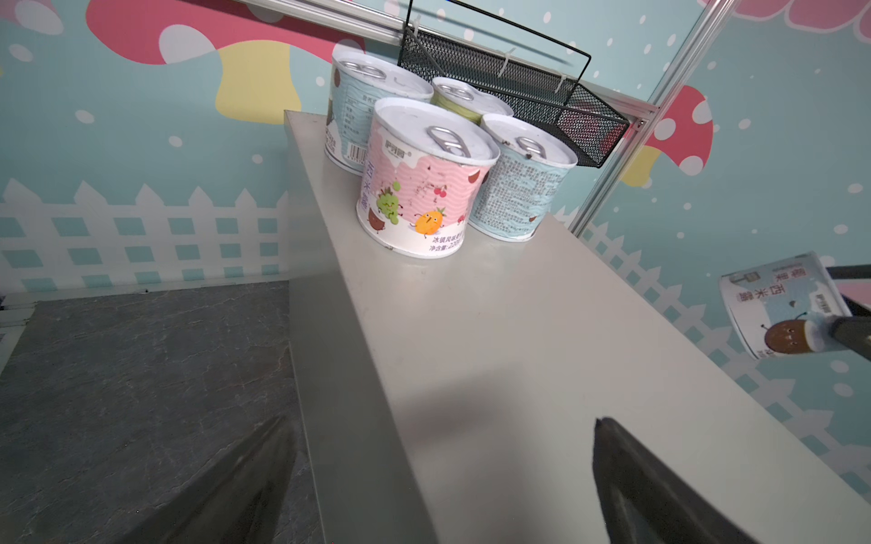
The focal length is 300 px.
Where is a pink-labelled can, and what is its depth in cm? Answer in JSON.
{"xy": [431, 157], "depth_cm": 14.8}
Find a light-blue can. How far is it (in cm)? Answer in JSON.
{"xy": [521, 184], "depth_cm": 20.5}
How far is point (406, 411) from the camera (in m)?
0.115
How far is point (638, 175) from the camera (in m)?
0.808
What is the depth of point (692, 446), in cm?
14.4
